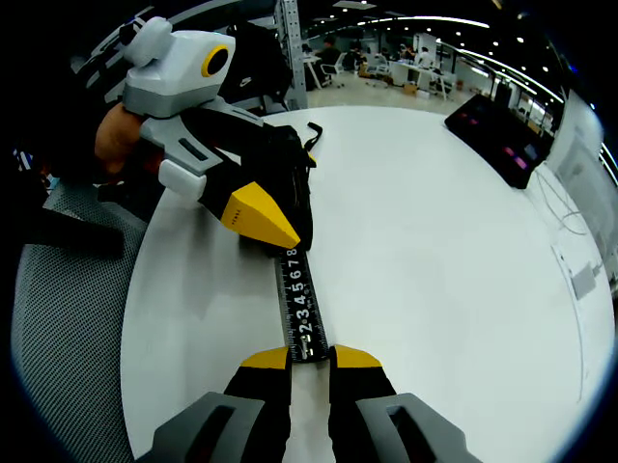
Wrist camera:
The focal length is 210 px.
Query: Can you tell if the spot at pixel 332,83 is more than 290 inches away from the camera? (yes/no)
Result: no
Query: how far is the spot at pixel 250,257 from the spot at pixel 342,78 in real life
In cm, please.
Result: 474.6 centimetres
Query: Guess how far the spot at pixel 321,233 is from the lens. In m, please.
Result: 0.185 metres
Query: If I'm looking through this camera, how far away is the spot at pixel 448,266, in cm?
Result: 14.8 centimetres
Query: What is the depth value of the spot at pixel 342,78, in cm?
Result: 323.9 centimetres
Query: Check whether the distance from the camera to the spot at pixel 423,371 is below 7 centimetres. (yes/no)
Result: no
